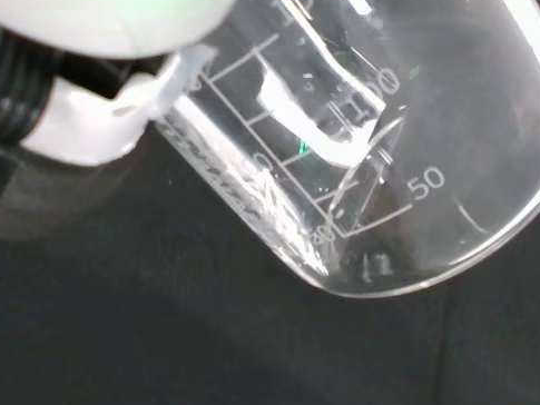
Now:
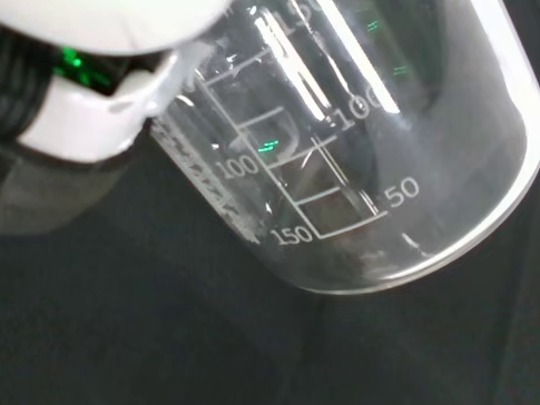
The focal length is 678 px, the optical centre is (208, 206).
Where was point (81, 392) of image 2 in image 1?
out of view
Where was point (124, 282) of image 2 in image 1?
[181, 363]
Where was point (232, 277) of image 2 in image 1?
[308, 352]
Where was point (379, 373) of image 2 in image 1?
out of view
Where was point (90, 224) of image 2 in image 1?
[136, 301]
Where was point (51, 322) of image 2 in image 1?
out of view
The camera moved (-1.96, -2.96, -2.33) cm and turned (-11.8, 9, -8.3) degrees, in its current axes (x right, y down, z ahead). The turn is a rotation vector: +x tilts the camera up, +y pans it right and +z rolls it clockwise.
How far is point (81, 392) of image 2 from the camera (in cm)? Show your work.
Match in image 1: out of view, so can't triangulate
Depth by eye: about 25.8 cm
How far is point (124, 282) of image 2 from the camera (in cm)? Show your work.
Match in image 1: (181, 363)
Lens distortion: small
Without the rotation = (181, 363) rotated by (11.8, -9, 8.3) degrees = (62, 209)
Disparity in y = 209 - 282 = -73 px
Pixels from centre = 209 - 206 = 3 px
Depth = (focal length * move down - pixels from centre * move ahead) / disparity = (678 * (-2.96) - 3 * (-2.33)) / (-73) = (-2006.88 - (-6.99)) / (-73) = -1999.89 / (-73) = 27.4 cm
